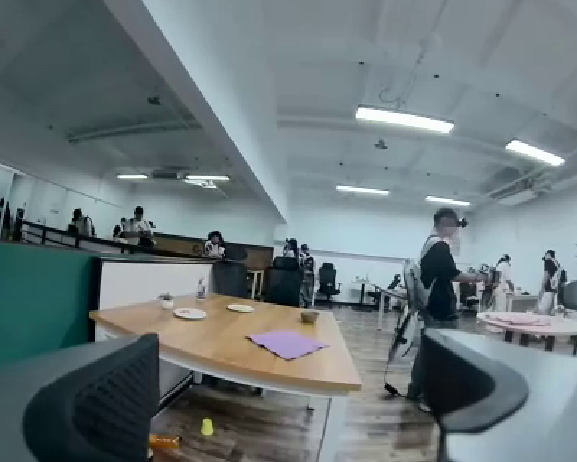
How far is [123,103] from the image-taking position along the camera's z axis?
305.6 cm

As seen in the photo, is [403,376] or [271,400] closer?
[271,400]

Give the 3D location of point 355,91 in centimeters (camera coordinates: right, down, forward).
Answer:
(96.5, -203.5, 276.6)

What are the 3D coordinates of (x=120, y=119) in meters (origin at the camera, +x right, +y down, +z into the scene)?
(-3.431, -2.266, 3.522)

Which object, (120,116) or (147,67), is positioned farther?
(120,116)

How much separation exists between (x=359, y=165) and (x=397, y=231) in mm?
2157

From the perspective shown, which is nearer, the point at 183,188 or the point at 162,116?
the point at 162,116

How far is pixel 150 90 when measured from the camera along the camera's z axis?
279.5 cm

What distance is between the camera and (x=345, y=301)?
17.855 ft

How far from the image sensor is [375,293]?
520.6 cm

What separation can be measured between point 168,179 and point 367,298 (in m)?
6.039

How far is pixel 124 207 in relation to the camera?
5.459 m

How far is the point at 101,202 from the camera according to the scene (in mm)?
5029

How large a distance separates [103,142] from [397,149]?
669.7 centimetres

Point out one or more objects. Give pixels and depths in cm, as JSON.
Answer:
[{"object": "towel", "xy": [287, 345], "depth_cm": 77.0}]

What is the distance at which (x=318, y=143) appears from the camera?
13.423 feet

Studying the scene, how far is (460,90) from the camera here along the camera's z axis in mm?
2218

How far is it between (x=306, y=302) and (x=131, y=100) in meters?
4.321
